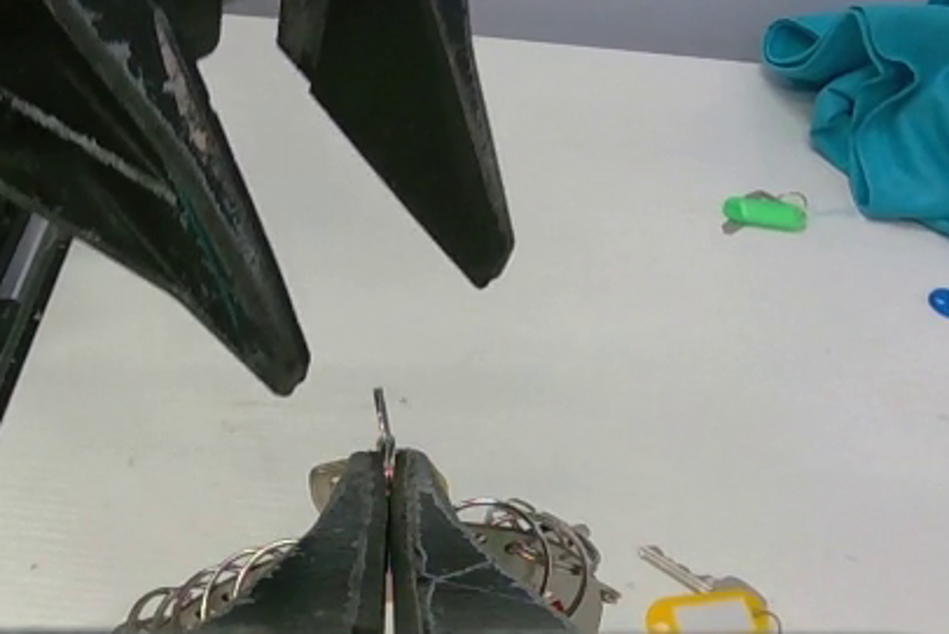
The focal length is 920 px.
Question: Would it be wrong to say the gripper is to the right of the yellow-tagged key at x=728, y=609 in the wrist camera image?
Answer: Yes.

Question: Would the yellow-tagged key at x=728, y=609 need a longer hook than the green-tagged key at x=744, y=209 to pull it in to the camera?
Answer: No.

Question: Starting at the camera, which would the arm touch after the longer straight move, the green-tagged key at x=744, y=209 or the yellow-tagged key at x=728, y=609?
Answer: The green-tagged key.

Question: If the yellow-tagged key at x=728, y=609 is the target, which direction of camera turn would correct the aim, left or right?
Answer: Right.

